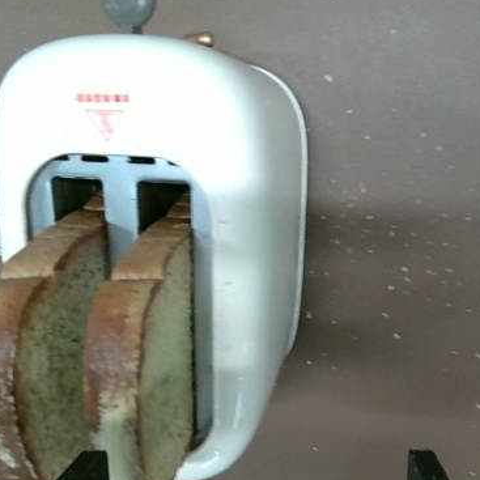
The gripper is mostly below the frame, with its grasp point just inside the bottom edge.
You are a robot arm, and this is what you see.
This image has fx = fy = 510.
What's the remaining forward stroke to the toaster @ 249,158? (in meters) About 0.066 m
How far sideways must you move the gripper to be aligned with the toaster @ 249,158? (in meters) Left 0.008 m
in my own camera frame should I move up or down so I'm pointing straight at the toaster @ 249,158 Up
